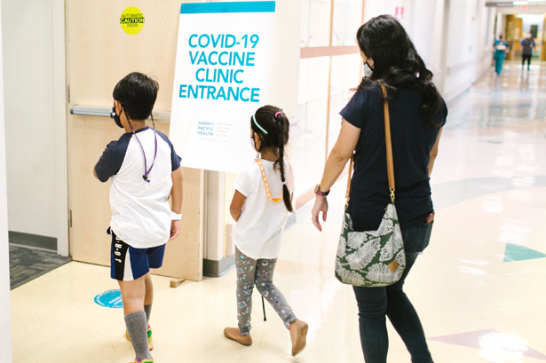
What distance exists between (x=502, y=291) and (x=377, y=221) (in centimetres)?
187

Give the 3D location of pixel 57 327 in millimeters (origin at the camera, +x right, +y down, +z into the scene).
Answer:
(-1099, 742, 3087)

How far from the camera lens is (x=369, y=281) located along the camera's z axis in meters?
2.26

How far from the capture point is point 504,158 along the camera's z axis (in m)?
8.03

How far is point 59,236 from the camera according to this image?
4.04 metres

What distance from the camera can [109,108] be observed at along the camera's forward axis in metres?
3.66

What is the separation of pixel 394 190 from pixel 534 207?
399 centimetres

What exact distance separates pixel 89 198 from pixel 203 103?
1062 millimetres

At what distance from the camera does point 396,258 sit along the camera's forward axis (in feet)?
7.30

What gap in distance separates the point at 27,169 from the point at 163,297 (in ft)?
4.93

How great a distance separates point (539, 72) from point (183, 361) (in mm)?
26682

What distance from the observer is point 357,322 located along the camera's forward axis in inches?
128

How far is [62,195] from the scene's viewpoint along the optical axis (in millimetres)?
3954

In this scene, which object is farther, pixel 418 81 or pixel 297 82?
pixel 297 82

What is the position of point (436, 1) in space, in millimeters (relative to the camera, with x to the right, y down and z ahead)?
(3282, -3622, 12394)

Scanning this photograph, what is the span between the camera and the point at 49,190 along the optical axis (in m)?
4.17

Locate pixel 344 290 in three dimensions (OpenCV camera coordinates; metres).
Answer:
(0.43, 0.66, 3.68)

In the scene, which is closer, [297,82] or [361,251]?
[361,251]

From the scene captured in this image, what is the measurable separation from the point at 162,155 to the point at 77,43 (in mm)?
1593

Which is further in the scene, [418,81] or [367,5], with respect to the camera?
[367,5]

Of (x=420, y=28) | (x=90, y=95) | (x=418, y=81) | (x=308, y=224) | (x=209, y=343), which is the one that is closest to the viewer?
(x=418, y=81)

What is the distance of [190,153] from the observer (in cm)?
341

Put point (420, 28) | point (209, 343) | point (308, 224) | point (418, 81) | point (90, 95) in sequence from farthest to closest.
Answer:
point (420, 28)
point (308, 224)
point (90, 95)
point (209, 343)
point (418, 81)
